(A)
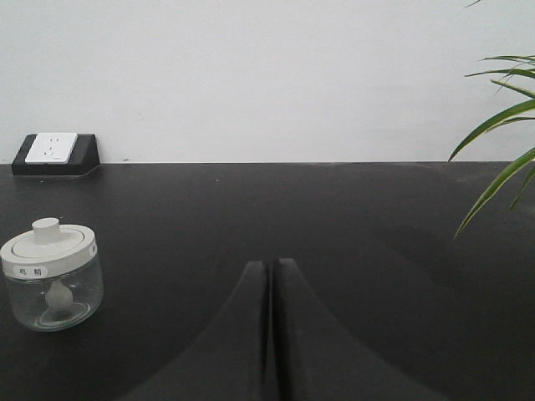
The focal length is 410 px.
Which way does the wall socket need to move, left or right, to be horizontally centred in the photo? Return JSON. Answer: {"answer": "right"}
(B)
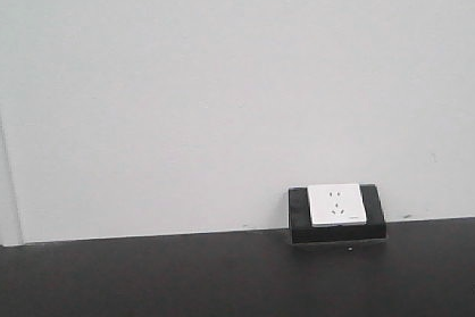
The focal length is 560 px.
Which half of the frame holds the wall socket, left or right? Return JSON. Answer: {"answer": "right"}
